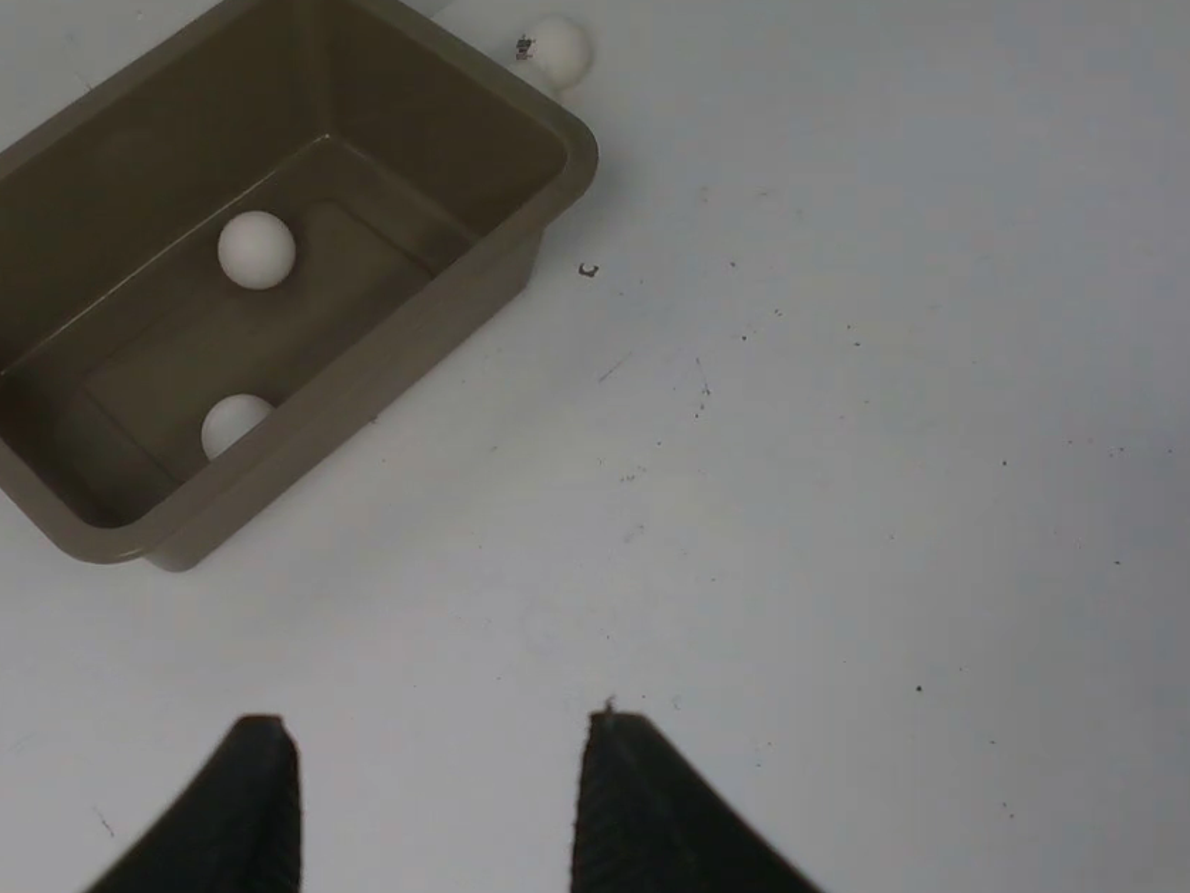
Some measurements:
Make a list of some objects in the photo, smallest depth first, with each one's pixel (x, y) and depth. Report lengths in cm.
1. white ball: [231, 418]; 59.0 cm
2. white ball: [256, 250]; 64.7 cm
3. white ball: [559, 46]; 71.9 cm

